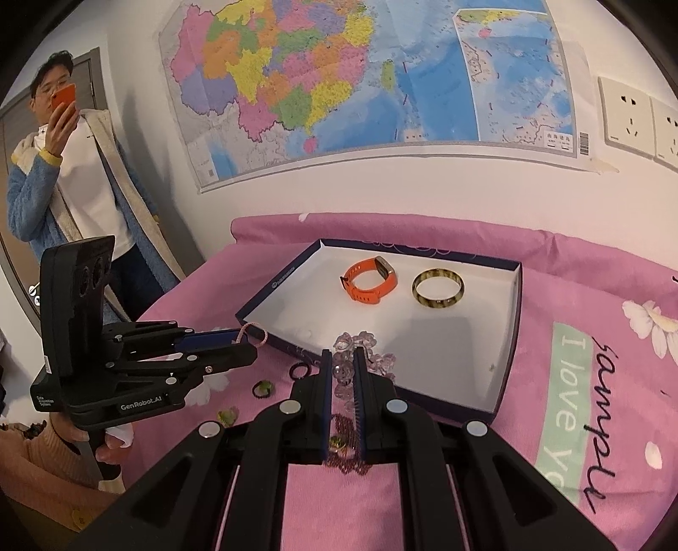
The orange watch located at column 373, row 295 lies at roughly 11.4 inches from the camera.
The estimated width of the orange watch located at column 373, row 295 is 2.4 inches.
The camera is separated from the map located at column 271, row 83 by 13.4 inches.
